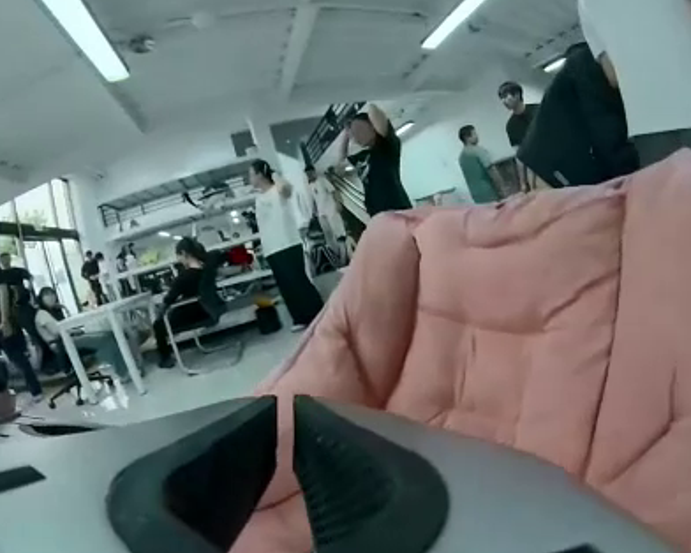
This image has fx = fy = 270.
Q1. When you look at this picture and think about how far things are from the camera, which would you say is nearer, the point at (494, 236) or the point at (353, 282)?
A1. point at (494, 236)

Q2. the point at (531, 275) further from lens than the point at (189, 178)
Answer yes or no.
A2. no

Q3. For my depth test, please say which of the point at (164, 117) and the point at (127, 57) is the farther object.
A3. point at (164, 117)

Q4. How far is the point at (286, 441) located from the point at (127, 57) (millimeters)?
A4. 3072

